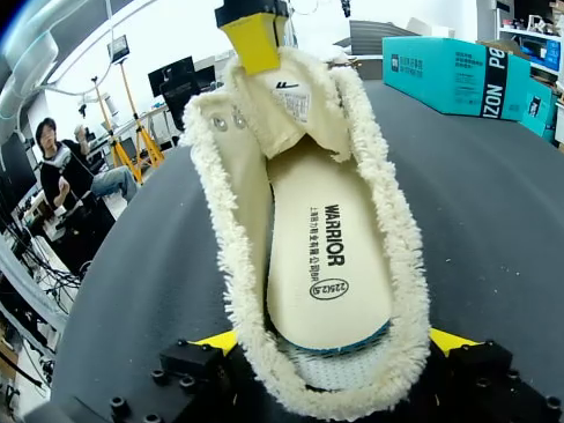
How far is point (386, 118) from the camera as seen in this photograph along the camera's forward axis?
1.069 ft

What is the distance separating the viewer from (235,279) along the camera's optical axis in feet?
0.27

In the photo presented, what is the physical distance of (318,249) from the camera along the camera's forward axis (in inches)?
4.31

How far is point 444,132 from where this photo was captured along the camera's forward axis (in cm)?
26.7

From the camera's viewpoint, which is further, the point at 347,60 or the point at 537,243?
the point at 347,60

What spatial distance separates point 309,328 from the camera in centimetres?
8.4

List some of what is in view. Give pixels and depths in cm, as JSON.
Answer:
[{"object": "fleecy tongue", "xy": [281, 94], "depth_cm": 13.3}]

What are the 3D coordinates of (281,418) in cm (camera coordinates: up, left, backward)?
(-8.3, 0.5, -7.3)

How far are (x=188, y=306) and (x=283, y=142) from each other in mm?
121

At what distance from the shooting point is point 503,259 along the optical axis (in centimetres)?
10.5

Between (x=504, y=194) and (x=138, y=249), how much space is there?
0.34m

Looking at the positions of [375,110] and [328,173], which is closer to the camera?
[328,173]

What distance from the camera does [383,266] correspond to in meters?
0.09

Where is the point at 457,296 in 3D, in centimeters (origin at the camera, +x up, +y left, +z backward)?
(-4.5, -9.3, -10.0)

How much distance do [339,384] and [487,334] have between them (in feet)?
0.27

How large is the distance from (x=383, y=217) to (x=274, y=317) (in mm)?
58

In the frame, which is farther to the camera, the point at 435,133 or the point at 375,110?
the point at 375,110

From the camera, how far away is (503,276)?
0.10 m
